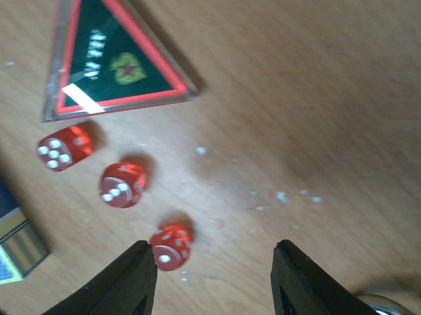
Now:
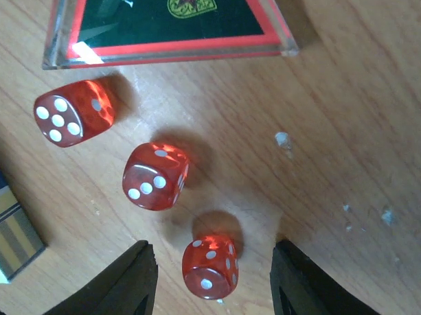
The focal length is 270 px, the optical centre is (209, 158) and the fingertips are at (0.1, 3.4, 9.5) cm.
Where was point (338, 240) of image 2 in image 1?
[254, 218]
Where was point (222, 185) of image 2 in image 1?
[170, 188]
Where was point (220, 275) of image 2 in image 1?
[173, 250]
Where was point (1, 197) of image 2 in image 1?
[14, 215]
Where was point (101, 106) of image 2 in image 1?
[82, 142]
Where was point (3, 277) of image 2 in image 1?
[18, 276]
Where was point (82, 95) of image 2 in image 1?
[68, 136]
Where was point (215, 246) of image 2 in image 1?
[171, 232]
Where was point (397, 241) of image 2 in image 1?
[292, 213]
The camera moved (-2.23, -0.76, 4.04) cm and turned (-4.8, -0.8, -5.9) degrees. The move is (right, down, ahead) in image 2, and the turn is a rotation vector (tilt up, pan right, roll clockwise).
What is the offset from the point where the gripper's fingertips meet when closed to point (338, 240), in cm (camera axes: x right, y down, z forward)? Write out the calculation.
Same point in image 1: (254, 218)
Lens distortion: small
Corrected for the turn = (254, 218) rotated by (4.8, 0.8, 5.9) degrees = (252, 199)
Parallax in x = 252 - 338 = -86 px
Pixels from centre = 252 - 209 = 43 px
Depth = (focal length · move right - pixels from centre · move ahead) / parallax = (270 · (-2.23) - 43 · 4.04) / (-86) = (-602.1 - 173.72) / (-86) = -775.82 / (-86) = 9.0 cm
Right of the camera = (x - centre x) · depth / focal length = (338 - 209) · 9.0 / 270 = 4.3 cm
Down from the camera = (y - centre y) · depth / focal length = (240 - 158) · 9.0 / 270 = 2.7 cm
From the fingertips = (right, down, depth) - fingertips = (4.3, 2.7, 9.0) - (0.1, 3.4, 9.5) = (4.2, -0.7, -0.5) cm
Between the fingers? maybe
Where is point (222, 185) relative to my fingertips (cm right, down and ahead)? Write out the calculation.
Same point in image 1: (170, 188)
Lens distortion: small
Corrected for the turn = (170, 188) rotated by (4.8, 0.8, 5.9) degrees = (172, 161)
Parallax in x = 172 - 222 = -50 px
Pixels from centre = 172 - 209 = -37 px
Depth = (focal length · move right - pixels from centre · move ahead) / parallax = (270 · (-2.23) - (-37) · 4.04) / (-50) = (-602.1 - (-149.48)) / (-50) = -452.62 / (-50) = 9.1 cm
Right of the camera = (x - centre x) · depth / focal length = (222 - 209) · 9.1 / 270 = 0.4 cm
Down from the camera = (y - centre y) · depth / focal length = (185 - 158) · 9.1 / 270 = 0.9 cm
From the fingertips = (right, down, depth) - fingertips = (0.4, 0.9, 9.1) - (0.1, 3.4, 9.5) = (0.3, -2.5, -0.4) cm
Between the fingers? no
